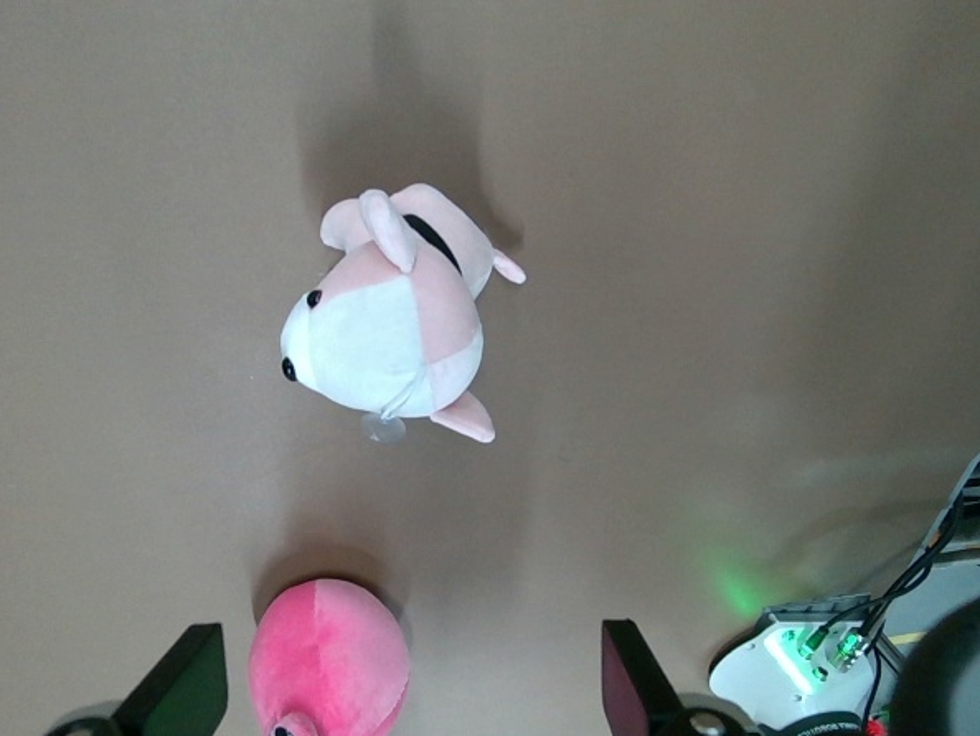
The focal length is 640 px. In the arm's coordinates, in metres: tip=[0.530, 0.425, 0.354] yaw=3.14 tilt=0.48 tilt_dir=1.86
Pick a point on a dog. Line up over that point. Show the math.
Dog: pixel (395, 330)
Where the gripper would land: (369, 297)
Error right in the image ≈ 0.011 m
Error up in the image ≈ -0.015 m
Image right, in the arm's axes = (cos(yaw), sin(yaw)) = (cos(3.14), sin(3.14)) = (-1.000, 0.002)
Image up, in the arm's axes = (-sin(yaw), cos(yaw)) = (-0.002, -1.000)
Move = error right × image right + error up × image up = 0.011 × (-1.000, 0.002) + (-0.015) × (-0.002, -1.000) = (-0.011, 0.015) m
Goal = tip + move = (0.530, 0.425) + (-0.011, 0.015) = (0.519, 0.440) m
Distance to move = √((-0.011)² + 0.015²) = 0.019 m
Already lined up (within 0.02 m)? 0.019 < 0.02, so yes
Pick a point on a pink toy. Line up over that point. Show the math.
Pink toy: pixel (329, 669)
Where the gripper would land: (369, 297)
Error right in the image ≈ -0.062 m
Error up in the image ≈ -0.352 m
Image right, in the arm's axes = (cos(yaw), sin(yaw)) = (cos(3.14), sin(3.14)) = (-1.000, 0.002)
Image up, in the arm's axes = (-sin(yaw), cos(yaw)) = (-0.002, -1.000)
Move = error right × image right + error up × image up = -0.062 × (-1.000, 0.002) + (-0.352) × (-0.002, -1.000) = (0.063, 0.352) m
Goal = tip + move = (0.530, 0.425) + (0.063, 0.352) = (0.593, 0.777) m
Distance to move = √(0.063² + 0.352²) = 0.358 m
Already lined up (within 0.02 m)? 0.358 ≥ 0.02, so no
